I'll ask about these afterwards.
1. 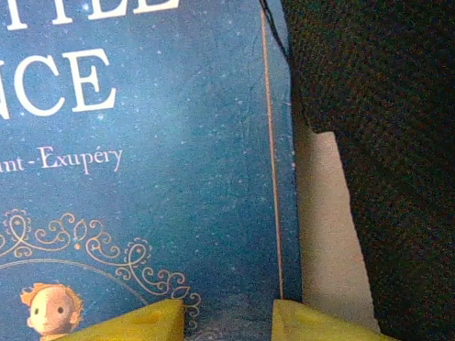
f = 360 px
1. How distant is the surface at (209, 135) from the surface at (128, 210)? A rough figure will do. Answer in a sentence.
It comes to 3cm.
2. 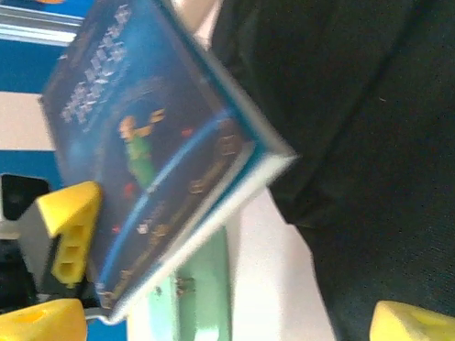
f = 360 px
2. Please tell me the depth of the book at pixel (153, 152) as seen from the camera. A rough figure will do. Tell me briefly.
Roughly 19cm from the viewpoint.
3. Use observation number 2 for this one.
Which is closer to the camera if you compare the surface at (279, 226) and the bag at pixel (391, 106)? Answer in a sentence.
The bag at pixel (391, 106) is closest.
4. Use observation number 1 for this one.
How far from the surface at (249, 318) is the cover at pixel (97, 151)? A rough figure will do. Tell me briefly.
6cm or so.
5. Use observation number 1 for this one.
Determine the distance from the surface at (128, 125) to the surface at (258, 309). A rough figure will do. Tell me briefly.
Straight line: 6cm.
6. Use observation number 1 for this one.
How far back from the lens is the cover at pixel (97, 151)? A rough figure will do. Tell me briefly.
Somewhere near 9cm.
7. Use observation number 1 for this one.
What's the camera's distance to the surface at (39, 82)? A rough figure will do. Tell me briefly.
Maybe 8cm.
